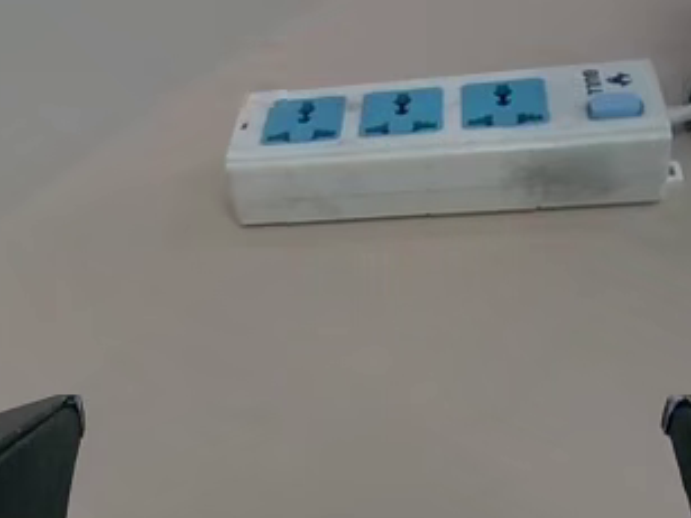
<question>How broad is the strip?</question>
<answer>5.9 centimeters</answer>
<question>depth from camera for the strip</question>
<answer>34.1 centimeters</answer>
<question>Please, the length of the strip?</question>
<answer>17.0 centimeters</answer>
